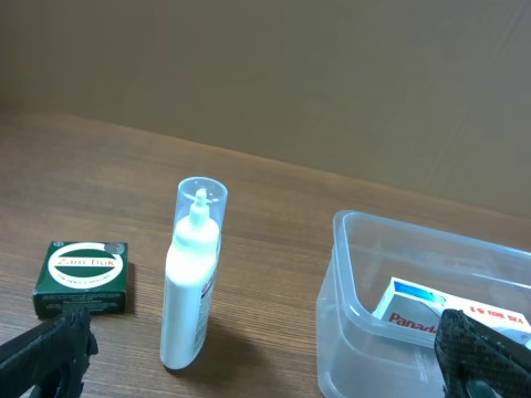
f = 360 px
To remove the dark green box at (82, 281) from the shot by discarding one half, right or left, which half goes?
left
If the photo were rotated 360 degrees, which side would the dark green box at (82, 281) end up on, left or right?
left
